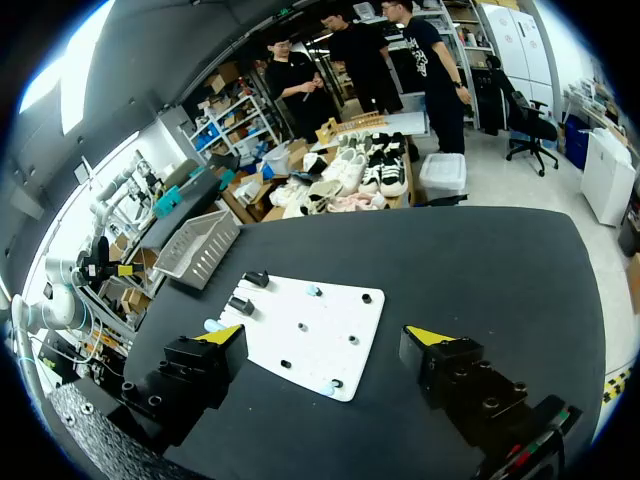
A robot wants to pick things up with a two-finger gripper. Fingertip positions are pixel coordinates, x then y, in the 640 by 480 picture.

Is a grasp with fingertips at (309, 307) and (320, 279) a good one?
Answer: Yes

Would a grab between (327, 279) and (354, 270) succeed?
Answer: No

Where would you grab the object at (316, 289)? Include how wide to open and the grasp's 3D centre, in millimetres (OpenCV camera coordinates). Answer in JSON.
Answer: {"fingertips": [[306, 301], [325, 285]], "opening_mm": 39, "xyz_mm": [-13, 65, 318]}

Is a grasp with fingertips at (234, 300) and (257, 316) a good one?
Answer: Yes

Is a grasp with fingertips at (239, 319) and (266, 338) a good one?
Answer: No

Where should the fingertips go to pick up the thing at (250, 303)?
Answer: [[239, 319], [251, 298]]

